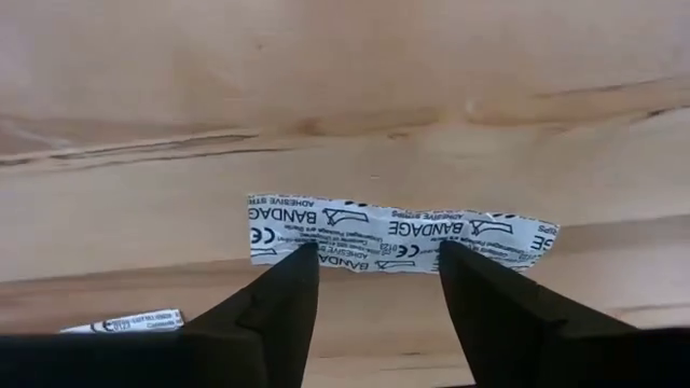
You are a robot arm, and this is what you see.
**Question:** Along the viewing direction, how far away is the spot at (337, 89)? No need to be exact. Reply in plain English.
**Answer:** The depth is 74 millimeters.

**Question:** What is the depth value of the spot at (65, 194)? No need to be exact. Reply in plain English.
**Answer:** About 87 millimeters.

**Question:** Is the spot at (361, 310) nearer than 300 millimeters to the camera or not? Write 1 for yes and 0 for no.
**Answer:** 1

